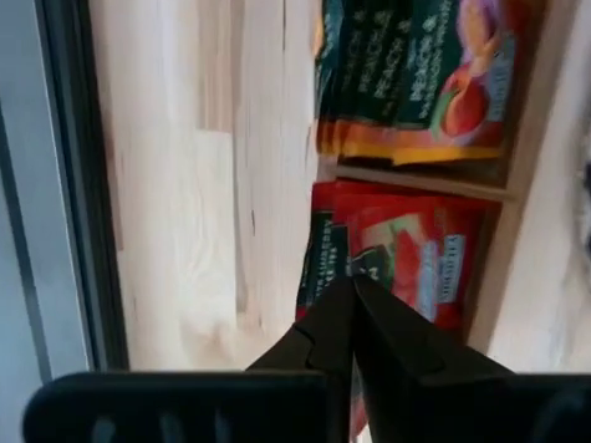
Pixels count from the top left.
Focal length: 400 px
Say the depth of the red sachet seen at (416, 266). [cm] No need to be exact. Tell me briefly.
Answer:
15 centimetres from the camera.
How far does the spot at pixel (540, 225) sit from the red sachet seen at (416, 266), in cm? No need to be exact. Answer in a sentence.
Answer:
That's roughly 7 centimetres.
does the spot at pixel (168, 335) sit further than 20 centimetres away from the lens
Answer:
Yes.
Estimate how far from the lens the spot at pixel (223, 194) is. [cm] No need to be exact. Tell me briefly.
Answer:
Roughly 24 centimetres.
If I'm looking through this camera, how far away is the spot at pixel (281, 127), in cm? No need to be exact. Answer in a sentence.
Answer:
Its depth is about 22 centimetres.
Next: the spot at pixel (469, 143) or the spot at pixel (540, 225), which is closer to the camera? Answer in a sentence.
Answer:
The spot at pixel (469, 143) is closer to the camera.
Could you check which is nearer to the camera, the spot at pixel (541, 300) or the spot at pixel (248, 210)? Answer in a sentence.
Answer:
The spot at pixel (541, 300) is closer.
